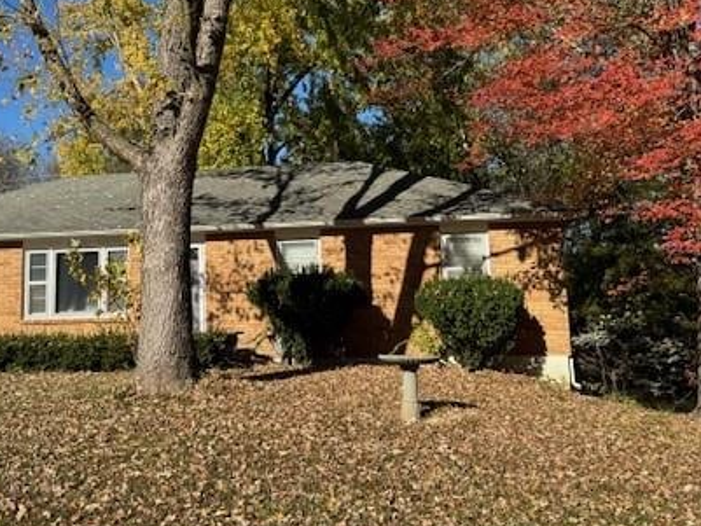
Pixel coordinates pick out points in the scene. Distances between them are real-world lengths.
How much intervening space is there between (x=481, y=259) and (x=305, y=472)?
10352 millimetres

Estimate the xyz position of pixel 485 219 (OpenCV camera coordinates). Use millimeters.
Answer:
(2569, -844, 17390)

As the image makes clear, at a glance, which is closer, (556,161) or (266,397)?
(266,397)

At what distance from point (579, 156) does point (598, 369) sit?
6319 millimetres

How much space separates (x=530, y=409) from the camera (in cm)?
1222

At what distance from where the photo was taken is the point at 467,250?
17820mm

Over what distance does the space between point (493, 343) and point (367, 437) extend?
21.6ft

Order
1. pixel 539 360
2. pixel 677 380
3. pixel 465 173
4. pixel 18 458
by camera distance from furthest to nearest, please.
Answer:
pixel 465 173, pixel 677 380, pixel 539 360, pixel 18 458

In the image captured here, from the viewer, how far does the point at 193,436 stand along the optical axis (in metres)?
9.02

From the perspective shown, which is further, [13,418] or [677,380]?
[677,380]

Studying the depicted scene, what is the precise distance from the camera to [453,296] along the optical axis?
51.9ft

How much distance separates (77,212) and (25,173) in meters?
35.8

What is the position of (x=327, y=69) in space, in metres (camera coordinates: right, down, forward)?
(-0.63, -5.39, 24.84)

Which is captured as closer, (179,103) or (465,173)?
(179,103)

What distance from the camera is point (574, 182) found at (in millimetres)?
15928

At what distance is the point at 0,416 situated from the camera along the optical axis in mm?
9775

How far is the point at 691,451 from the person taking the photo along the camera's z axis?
10.8 meters

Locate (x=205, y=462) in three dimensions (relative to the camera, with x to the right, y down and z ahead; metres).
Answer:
(-1.28, 1.76, 8.04)

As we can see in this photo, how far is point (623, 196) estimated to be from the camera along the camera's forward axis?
17.1 meters

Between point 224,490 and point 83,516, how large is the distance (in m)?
1.20

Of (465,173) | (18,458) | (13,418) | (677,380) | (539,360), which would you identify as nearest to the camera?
(18,458)

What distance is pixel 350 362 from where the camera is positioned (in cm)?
1624

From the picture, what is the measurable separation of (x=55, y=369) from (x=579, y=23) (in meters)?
10.3
